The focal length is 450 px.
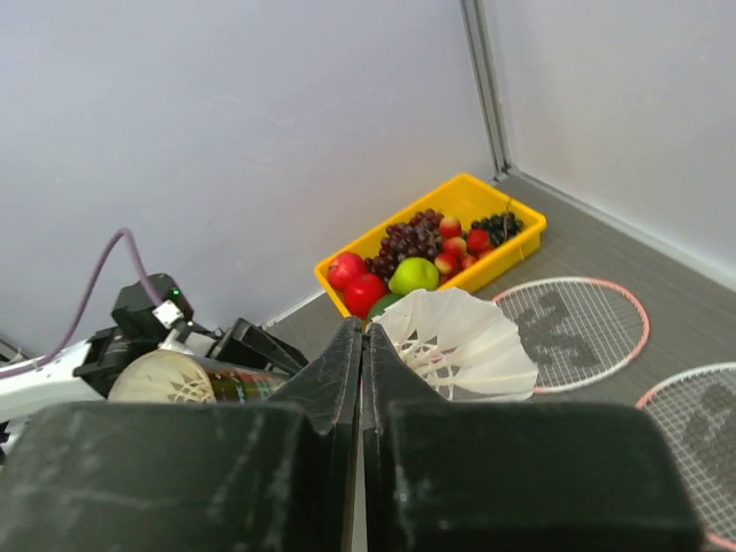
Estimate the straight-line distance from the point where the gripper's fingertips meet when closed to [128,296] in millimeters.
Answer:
406

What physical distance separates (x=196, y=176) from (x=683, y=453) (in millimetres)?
800

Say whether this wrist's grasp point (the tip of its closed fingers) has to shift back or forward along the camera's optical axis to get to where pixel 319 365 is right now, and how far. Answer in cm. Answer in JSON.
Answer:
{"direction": "back", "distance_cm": 4.7}

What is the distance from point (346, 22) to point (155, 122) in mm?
352

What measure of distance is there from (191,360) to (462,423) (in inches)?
9.91

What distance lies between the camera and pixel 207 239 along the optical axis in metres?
0.85

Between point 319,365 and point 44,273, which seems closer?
point 319,365

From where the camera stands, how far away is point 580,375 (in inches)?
23.74

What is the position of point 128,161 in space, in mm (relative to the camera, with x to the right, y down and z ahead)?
(-390, -184, 721)

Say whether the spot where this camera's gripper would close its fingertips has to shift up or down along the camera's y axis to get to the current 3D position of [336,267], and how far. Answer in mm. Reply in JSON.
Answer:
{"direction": "up", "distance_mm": 33}

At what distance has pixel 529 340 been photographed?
2.183 ft

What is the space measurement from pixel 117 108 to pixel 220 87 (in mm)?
156

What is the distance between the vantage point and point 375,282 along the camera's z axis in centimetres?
78.9

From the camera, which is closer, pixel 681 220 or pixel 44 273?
pixel 681 220

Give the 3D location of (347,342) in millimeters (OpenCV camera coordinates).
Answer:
(-6, 18, 120)

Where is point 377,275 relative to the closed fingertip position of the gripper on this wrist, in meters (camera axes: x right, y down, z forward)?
(0.017, -0.018, 0.681)

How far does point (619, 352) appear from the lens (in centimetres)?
60.5

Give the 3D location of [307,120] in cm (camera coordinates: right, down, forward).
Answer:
(-11.1, -27.8, 80.5)

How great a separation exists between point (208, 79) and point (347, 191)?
1.067ft

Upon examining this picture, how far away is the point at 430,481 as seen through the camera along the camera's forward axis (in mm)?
31

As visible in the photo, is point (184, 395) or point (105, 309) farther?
point (105, 309)

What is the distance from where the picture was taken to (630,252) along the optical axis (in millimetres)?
716

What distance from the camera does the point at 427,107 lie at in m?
0.89

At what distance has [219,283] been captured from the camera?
35.53 inches

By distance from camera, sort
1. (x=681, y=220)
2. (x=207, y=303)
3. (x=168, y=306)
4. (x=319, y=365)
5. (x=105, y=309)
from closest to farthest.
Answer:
(x=319, y=365) < (x=168, y=306) < (x=681, y=220) < (x=105, y=309) < (x=207, y=303)

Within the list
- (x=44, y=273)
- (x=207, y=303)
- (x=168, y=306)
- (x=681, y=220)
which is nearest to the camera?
(x=168, y=306)

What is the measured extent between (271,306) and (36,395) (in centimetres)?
50.7
